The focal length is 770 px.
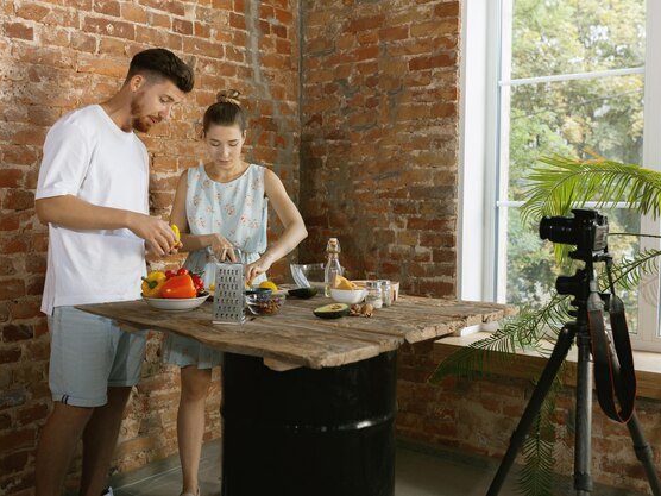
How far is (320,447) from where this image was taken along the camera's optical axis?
2.35 meters

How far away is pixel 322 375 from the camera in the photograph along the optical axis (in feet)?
7.72

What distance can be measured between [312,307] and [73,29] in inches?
66.0

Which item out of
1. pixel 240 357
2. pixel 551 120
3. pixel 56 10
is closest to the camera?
pixel 240 357

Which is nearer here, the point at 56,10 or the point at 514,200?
the point at 56,10

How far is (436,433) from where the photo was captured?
4023 millimetres

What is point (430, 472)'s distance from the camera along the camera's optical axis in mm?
3765

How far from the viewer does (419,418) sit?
4.09 meters

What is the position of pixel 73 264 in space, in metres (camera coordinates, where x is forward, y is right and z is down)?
(2.85, -0.96, 0.06)

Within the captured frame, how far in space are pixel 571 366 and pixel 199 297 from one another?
1.74m

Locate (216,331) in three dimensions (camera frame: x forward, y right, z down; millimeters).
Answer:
(2284, -338, 248)

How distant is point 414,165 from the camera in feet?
13.3

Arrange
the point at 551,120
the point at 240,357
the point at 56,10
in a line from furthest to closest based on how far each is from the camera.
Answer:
the point at 551,120 → the point at 56,10 → the point at 240,357

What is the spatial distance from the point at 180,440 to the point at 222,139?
4.17 ft

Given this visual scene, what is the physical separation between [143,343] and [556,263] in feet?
6.56

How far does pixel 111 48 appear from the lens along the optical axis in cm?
349

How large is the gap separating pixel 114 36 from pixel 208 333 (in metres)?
1.86

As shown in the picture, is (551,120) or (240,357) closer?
(240,357)

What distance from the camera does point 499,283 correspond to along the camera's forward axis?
4061 millimetres

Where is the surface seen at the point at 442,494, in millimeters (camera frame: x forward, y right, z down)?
(3503, 513, 1124)

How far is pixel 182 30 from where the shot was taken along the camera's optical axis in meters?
3.82

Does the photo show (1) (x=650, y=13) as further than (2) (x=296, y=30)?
No

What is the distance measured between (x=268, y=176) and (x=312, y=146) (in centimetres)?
116
